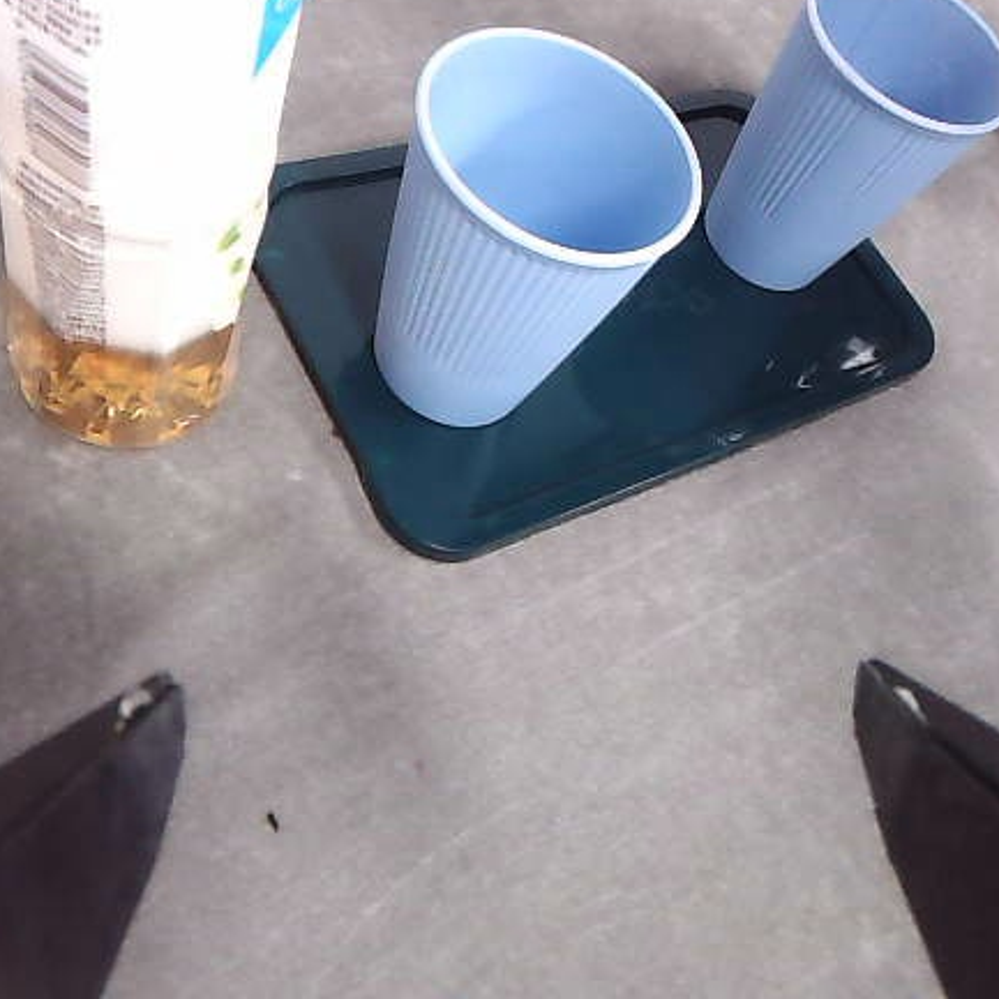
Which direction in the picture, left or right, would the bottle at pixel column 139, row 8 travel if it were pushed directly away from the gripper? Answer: left
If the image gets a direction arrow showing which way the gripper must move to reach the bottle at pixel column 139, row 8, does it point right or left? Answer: left
